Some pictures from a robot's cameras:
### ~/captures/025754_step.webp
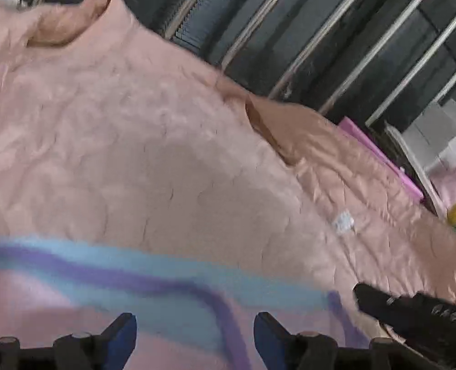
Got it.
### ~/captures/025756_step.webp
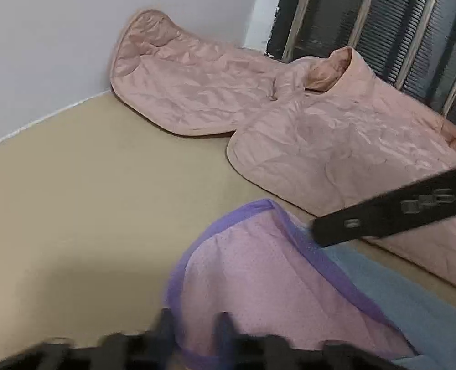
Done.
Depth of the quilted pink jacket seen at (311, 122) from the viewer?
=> about 44.2 cm
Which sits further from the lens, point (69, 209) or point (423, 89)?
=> point (423, 89)
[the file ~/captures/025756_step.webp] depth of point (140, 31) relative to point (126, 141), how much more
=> about 9.0 cm
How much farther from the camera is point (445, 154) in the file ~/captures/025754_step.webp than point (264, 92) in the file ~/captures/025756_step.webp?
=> 21.2 cm
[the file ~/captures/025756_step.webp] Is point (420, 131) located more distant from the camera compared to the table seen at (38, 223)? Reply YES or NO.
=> YES
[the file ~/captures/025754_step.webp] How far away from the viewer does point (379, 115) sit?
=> about 81.6 cm
